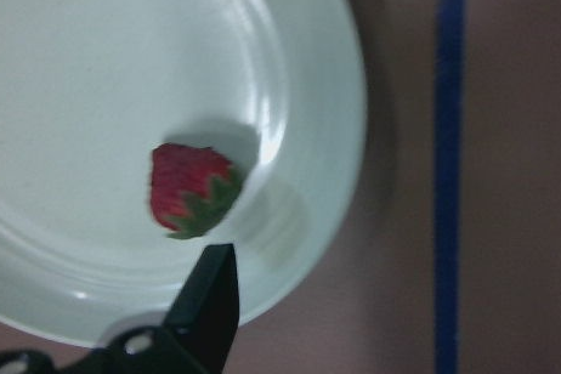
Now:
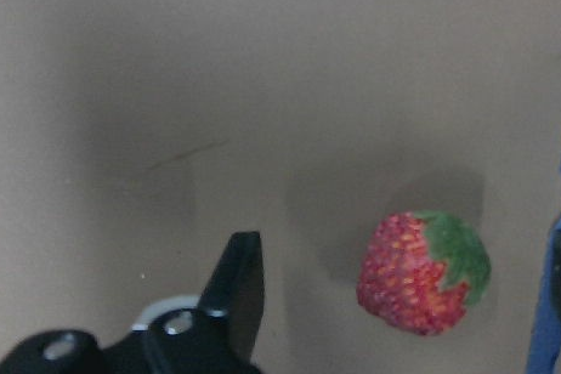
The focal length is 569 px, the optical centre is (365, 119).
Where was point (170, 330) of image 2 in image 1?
on the gripper
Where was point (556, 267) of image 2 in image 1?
on the gripper
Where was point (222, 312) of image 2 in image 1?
on the gripper
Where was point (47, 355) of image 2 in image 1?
on the gripper
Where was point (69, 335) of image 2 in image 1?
on the gripper
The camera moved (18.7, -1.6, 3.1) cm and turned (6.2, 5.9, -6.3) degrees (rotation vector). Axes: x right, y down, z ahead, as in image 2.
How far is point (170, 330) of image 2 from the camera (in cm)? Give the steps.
Match in image 1: it moves with the camera, so can't triangulate
Estimated depth ~ 10.1 cm
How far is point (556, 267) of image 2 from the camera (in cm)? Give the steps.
Match in image 1: it moves with the camera, so can't triangulate
Estimated depth ~ 14.6 cm
